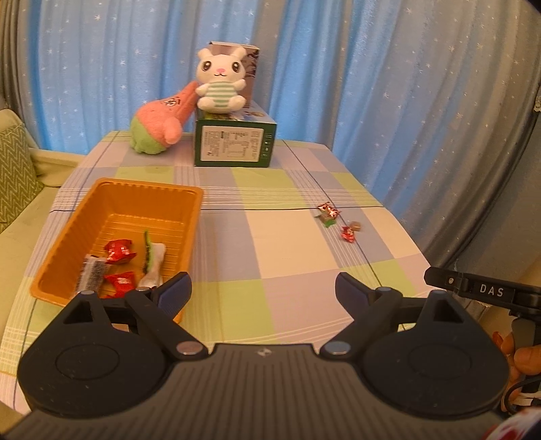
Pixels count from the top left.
I'd like the distance from the camera to the surface at (304,214).
=> 0.546 metres
Which is closer to where the photo was taken from, the surface at (211,280) or the surface at (352,129)?
=> The surface at (211,280)
What's the depth of the surface at (422,66) in this frame?
=> 0.723 metres
Distance from camera to the surface at (262,61): does it exceed 0.39 metres? (Y/N)
=> Y
